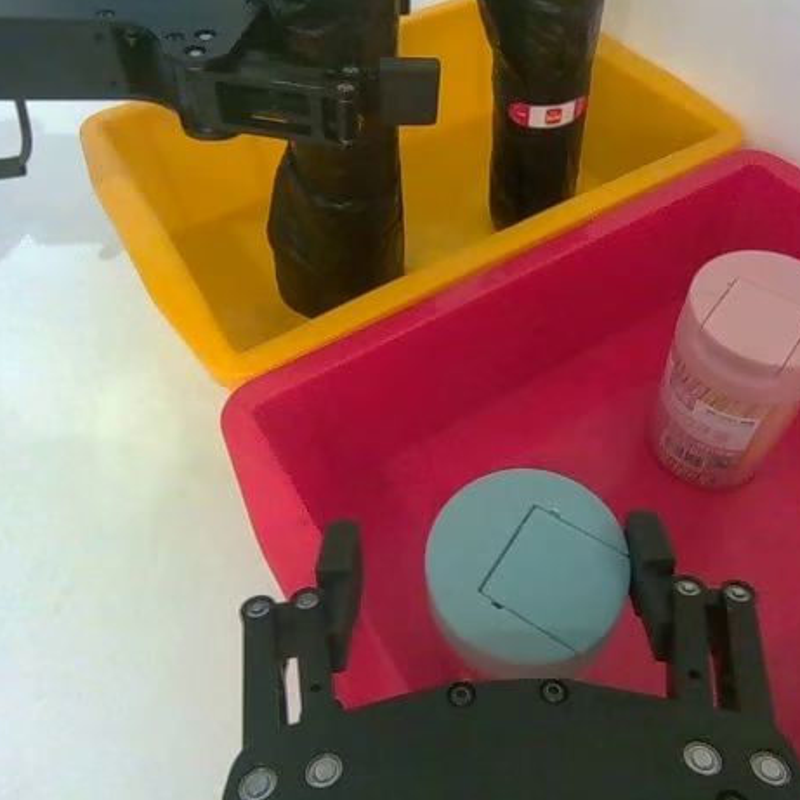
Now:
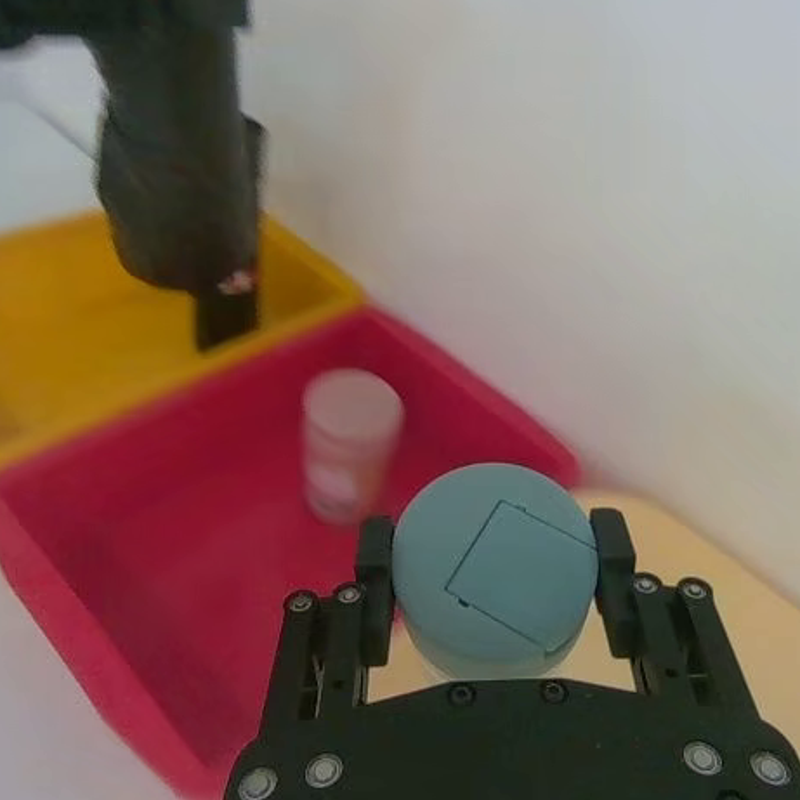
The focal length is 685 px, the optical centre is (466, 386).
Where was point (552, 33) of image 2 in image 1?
out of view
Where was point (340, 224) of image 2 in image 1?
[713, 20]
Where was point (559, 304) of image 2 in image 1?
out of view
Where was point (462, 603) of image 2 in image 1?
moved
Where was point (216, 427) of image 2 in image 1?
[530, 329]
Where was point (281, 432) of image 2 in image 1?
[610, 338]
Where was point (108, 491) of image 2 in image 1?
[389, 414]
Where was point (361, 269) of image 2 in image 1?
[741, 93]
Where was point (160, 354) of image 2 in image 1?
[445, 226]
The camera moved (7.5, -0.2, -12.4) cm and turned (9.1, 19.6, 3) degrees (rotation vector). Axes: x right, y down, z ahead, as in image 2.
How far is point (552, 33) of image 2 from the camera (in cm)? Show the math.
In image 1: out of view, so can't triangulate
Estimated depth: about 30.4 cm
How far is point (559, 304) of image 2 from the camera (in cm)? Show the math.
In image 1: out of view, so can't triangulate
Estimated depth: about 36.6 cm
